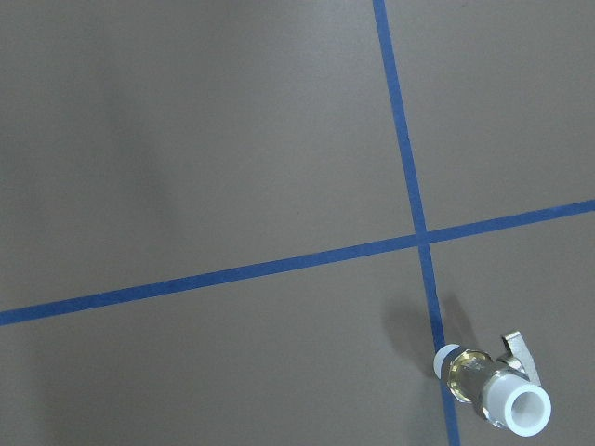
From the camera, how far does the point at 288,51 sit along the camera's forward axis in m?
0.343

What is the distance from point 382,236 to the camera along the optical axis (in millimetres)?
355

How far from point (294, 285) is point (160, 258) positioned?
10.6cm

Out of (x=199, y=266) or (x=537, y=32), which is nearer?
(x=199, y=266)

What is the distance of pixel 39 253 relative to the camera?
318 mm

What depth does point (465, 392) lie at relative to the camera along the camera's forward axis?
316 millimetres

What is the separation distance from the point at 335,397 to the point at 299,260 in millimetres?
115

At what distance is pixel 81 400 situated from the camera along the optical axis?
32.3cm

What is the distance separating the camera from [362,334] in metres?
0.354

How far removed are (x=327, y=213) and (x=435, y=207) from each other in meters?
0.092

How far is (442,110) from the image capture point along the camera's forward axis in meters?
0.361

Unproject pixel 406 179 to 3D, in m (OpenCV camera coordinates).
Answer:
(0.091, -0.037, 0.358)

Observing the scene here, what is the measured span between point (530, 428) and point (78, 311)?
32.2 cm

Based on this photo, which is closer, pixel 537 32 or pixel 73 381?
pixel 73 381

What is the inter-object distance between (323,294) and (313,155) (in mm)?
112

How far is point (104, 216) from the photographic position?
0.324 m

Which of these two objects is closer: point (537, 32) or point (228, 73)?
point (228, 73)

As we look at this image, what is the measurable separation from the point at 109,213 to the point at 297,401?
208 millimetres

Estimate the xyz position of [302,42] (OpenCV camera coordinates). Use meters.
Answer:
(0.004, -0.146, 0.344)

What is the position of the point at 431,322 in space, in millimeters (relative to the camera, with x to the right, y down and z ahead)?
(113, 82, 362)

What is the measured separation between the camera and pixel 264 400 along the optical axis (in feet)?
1.125
